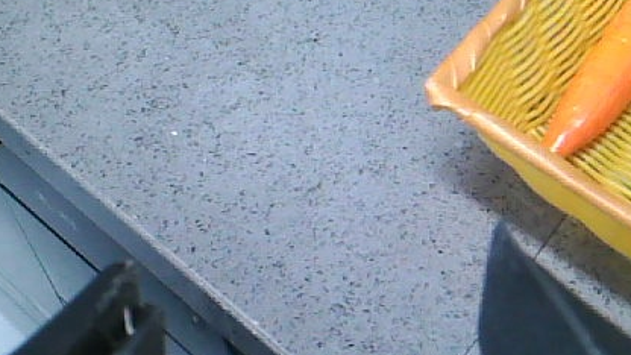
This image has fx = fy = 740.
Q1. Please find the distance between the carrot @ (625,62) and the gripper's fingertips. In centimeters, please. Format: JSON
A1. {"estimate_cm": 30.6}

